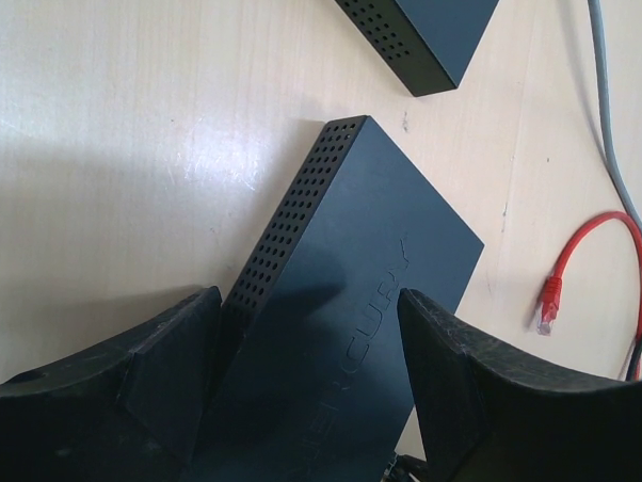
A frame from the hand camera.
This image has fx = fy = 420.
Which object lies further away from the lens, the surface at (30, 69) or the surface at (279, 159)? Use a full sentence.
Of the two, the surface at (30, 69) and the surface at (279, 159), the farther is the surface at (279, 159).

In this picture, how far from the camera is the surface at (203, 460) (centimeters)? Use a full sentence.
From where the picture was taken, the surface at (203, 460) is about 12.7 cm away.

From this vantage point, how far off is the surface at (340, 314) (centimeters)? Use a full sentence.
From the lens, the surface at (340, 314) is about 15.2 cm away.

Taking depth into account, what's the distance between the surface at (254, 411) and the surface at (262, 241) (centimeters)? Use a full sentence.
The distance separating the surface at (254, 411) and the surface at (262, 241) is roughly 5.9 cm.

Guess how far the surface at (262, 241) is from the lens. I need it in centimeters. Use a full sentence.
Relative to the camera, the surface at (262, 241) sits at a depth of 15.6 cm.

